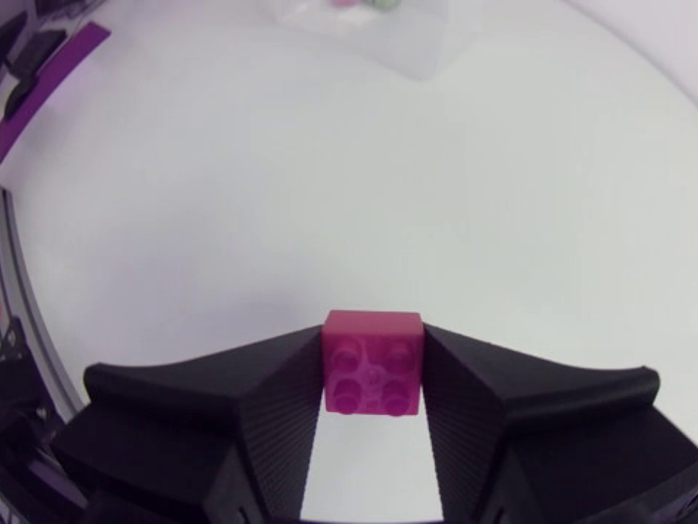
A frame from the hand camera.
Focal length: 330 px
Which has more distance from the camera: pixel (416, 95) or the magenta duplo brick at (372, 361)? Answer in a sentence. Pixel (416, 95) is more distant.
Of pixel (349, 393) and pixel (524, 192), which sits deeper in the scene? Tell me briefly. Pixel (524, 192), by depth.
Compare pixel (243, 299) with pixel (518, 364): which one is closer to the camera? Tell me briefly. Pixel (518, 364).
